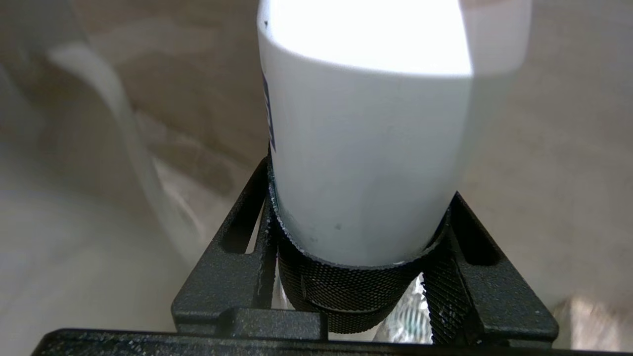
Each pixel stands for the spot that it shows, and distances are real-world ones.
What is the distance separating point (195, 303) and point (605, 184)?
27.6cm

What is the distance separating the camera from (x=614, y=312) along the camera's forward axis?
301 millimetres

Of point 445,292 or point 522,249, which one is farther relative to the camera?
point 522,249

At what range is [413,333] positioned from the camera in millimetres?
339

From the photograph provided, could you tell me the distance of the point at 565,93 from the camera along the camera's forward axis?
196 mm

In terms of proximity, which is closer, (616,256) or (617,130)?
(617,130)

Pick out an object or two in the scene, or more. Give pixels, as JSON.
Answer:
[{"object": "white bottle", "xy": [366, 138]}]

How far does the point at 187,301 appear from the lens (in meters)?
0.06

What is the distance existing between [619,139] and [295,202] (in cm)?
23.6

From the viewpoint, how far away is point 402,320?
344 mm

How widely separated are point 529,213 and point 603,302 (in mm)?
126

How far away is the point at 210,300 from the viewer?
0.205 ft

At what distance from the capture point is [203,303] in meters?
0.06

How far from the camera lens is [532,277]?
0.31 m

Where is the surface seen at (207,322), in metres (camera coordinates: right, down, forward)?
(-0.021, 0.027, 0.060)

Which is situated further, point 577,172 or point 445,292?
point 577,172

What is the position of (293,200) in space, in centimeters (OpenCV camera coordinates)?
(-0.5, 0.5, 6.9)

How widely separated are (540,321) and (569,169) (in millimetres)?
217
